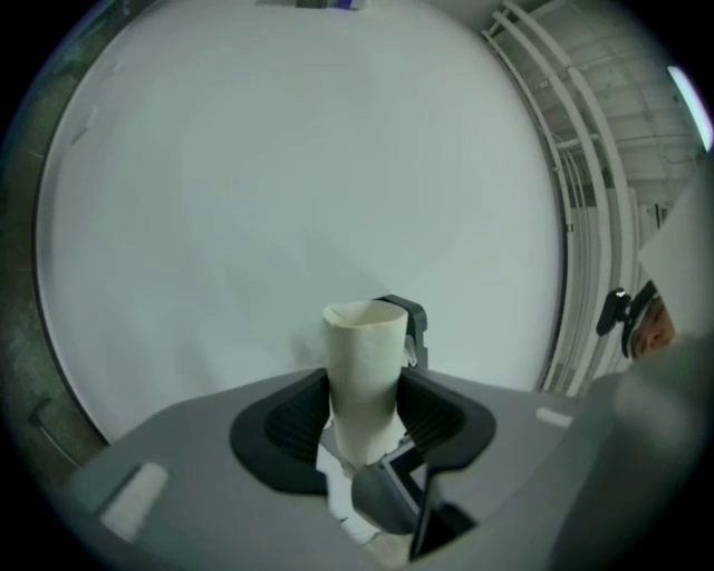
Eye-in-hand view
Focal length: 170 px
Q1. How distant is the point at x=403, y=175 from the point at x=423, y=204? Answer in centimetres. Tell me briefly.
A1. Close to 6.6 centimeters.

Q2. I want to know how far the point at x=403, y=175 is from the camera. Answer in centimetres. Tell me briefly.
A2. Roughly 27.2 centimeters from the viewpoint.

Q3. Is the point at x=511, y=299 nearer than 20 centimeters to the camera or not? Reply YES or NO.
A3. NO

Q4. Which has the lower depth value, the point at x=423, y=204 or the point at x=337, y=199? Tell me briefly.
A4. The point at x=337, y=199, I think.

Q5. Give the depth of the point at x=378, y=176 relative to the camera. Answer in centimetres. Tell me briefly.
A5. 25.9 centimeters.

Q6. Given the point at x=396, y=158 and the point at x=254, y=268, return the one closer to the camera. Tell me briefly.
A6. Closer: the point at x=254, y=268

